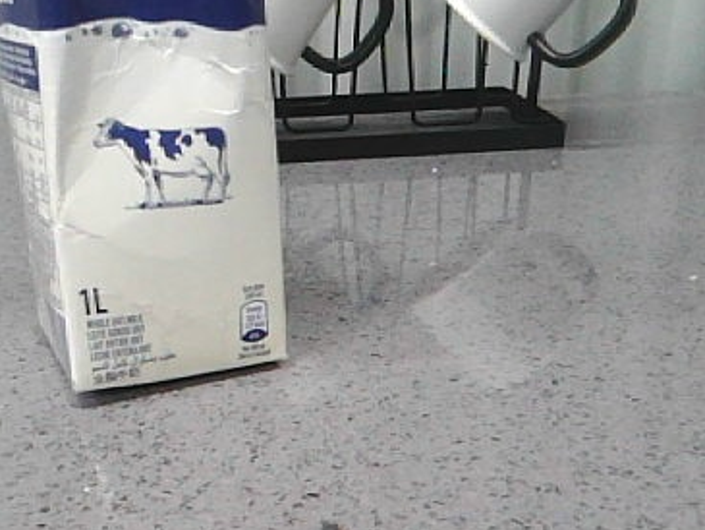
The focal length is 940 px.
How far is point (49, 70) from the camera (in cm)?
26.2
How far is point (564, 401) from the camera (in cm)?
30.5
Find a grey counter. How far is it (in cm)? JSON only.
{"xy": [655, 467], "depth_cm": 26.9}
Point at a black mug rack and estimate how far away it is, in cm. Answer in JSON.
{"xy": [423, 117], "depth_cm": 67.4}
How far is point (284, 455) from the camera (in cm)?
28.0
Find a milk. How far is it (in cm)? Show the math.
Position in the image: (141, 190)
Opposite edges: (19, 191), (279, 171)
Size in the image = sqrt((279 - 19)**2 + (191 - 171)**2) = 261 px
Physical size ~ 8.4 cm
Distance = focal length * physical size / size in the image = 940 * 8.4 / 261 = 30.3 cm
